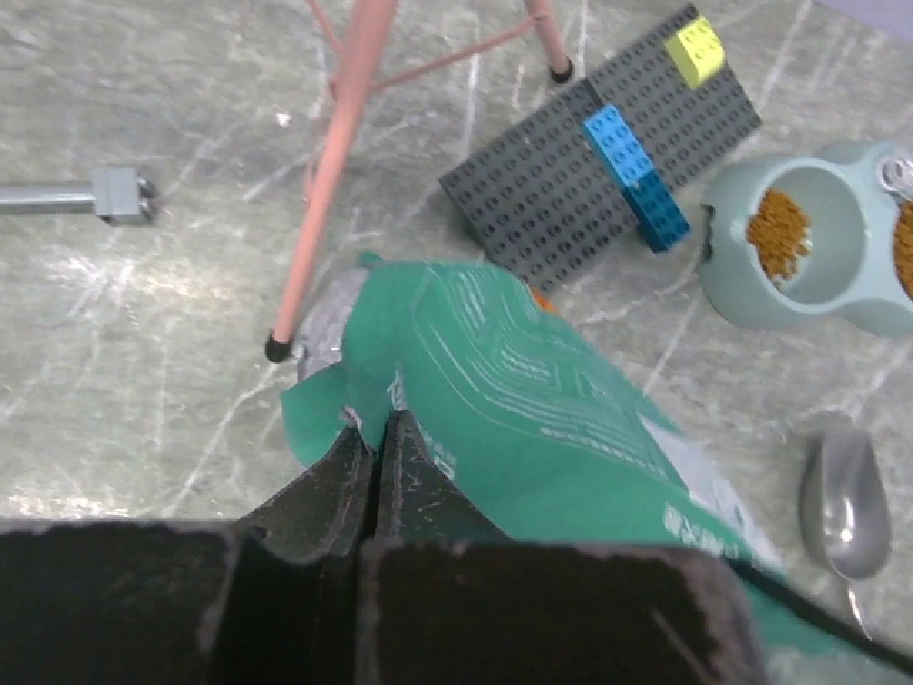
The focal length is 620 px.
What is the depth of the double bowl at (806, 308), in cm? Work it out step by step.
Actual size: about 16.5 cm
Edges: (848, 143), (848, 320)
Size in pixels = 320 - 143 = 177 px
Distance = focal length * actual size / size in pixels = 620 * 16.5 / 177 = 57.8 cm
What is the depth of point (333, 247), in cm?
47.9
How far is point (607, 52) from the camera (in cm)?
53.8
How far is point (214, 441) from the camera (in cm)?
45.8
